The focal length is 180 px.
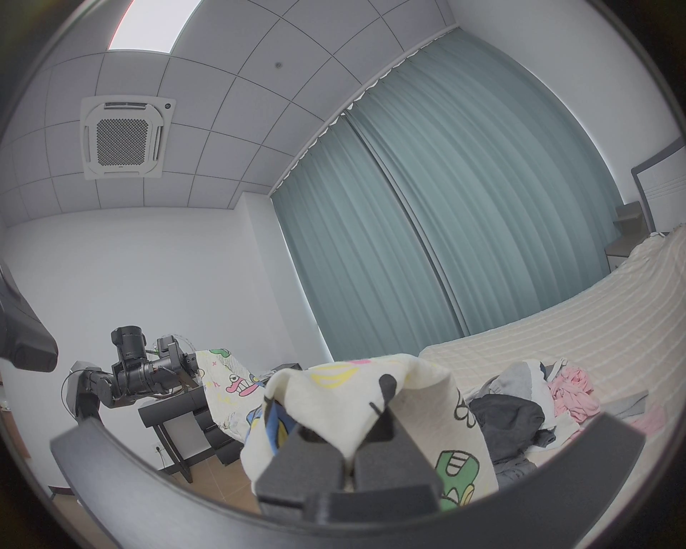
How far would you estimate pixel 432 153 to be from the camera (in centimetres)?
125.3

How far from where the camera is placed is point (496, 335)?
0.86m

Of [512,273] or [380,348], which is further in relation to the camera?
[380,348]

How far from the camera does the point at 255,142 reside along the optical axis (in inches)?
66.03

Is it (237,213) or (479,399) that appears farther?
(237,213)

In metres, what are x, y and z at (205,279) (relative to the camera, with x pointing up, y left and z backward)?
(-0.058, 1.631, -1.888)

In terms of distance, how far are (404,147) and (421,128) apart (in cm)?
23.0

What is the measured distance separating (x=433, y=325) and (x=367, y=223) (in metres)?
1.09

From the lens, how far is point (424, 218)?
1391 mm

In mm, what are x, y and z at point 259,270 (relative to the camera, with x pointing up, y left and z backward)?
(54, 1036, -2185)

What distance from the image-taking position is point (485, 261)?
1.16 meters

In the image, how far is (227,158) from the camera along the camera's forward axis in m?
1.70

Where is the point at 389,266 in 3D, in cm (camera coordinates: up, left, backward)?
(7.2, -42.9, -163.8)

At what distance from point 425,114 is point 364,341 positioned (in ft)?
7.49

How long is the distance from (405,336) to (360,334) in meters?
0.52

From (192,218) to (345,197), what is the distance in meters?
2.07

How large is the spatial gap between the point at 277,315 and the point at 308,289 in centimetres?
51.9

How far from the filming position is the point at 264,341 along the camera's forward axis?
2097mm

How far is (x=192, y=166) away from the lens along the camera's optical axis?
1513 mm

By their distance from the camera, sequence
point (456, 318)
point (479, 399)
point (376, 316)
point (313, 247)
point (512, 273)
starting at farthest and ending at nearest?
point (313, 247) → point (376, 316) → point (456, 318) → point (512, 273) → point (479, 399)

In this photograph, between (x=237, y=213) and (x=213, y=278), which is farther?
(x=237, y=213)

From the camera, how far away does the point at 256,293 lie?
89.83 inches

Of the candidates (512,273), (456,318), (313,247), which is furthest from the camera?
(313,247)
